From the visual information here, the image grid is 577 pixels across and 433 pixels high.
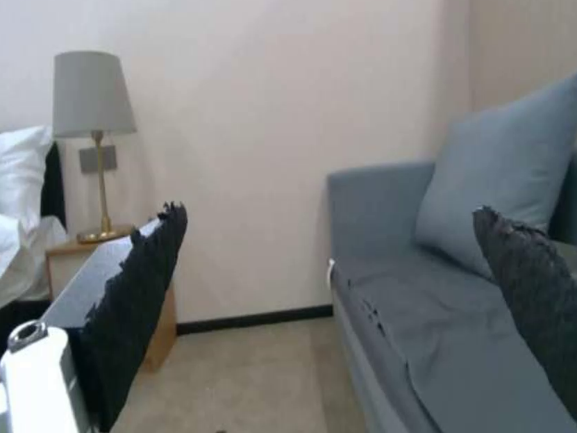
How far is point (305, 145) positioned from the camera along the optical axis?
1731mm

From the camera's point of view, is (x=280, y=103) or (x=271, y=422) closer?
(x=271, y=422)

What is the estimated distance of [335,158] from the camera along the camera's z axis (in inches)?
68.39

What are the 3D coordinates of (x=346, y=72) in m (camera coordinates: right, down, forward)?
(0.293, -0.546, 1.703)

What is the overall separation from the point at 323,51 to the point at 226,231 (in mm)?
844

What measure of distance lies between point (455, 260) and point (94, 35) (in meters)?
1.797

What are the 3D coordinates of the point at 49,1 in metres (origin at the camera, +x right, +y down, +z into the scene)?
(-1.141, -0.771, 1.645)

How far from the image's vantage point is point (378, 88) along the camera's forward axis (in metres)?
1.710

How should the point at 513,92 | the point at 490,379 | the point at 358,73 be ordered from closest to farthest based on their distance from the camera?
the point at 490,379 → the point at 513,92 → the point at 358,73

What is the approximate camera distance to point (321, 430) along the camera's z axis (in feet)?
3.482

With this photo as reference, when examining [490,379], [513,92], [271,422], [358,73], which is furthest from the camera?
[358,73]

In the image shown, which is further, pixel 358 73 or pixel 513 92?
pixel 358 73

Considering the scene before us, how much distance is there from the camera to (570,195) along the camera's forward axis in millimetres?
962

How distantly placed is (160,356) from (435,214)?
1269 millimetres

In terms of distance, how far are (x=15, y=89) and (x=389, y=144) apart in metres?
1.867

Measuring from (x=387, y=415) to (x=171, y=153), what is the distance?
142.7 cm

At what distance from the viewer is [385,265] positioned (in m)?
1.280

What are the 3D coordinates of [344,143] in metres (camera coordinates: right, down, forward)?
(0.291, -0.281, 1.731)

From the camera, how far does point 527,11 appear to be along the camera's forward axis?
1295 millimetres

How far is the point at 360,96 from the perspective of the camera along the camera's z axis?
1.713m

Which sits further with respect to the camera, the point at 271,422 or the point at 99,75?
the point at 99,75

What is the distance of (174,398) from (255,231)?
71.0cm

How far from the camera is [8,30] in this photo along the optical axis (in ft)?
5.431
